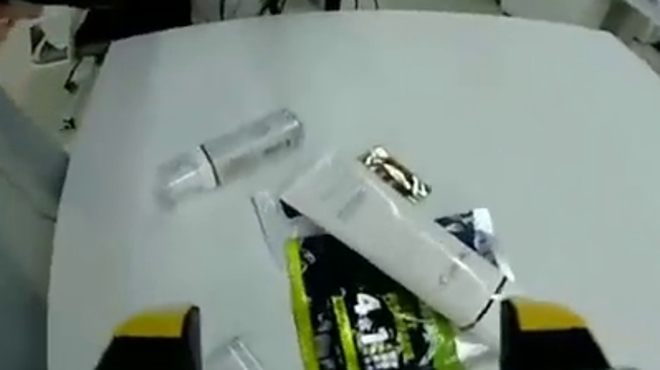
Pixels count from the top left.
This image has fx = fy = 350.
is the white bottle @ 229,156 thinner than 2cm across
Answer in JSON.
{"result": false}
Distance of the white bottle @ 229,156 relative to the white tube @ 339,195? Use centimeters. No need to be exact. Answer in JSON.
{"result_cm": 9}
